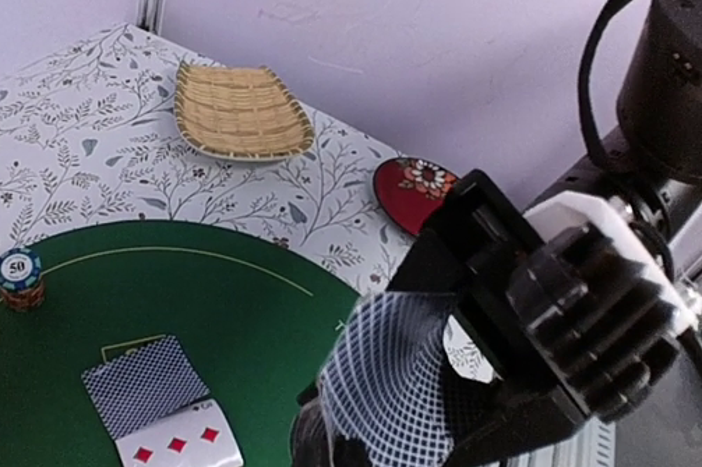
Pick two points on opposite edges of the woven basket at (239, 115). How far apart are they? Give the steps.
True size ≈ 16.3 cm
Opposite edges: (176, 110), (306, 116)
Size in the image = √((306 - 176)² + (116 - 110)²) = 130 px
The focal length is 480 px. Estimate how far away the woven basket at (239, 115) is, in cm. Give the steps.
Distance = focal length · true size / size in the image = 480 · 16.3 / 130 = 60.2 cm
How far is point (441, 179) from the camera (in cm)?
63.3
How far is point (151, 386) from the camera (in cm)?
33.5
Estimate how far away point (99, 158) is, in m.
0.483
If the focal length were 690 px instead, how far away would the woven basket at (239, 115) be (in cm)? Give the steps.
Distance = focal length · true size / size in the image = 690 · 16.3 / 130 = 86.5 cm
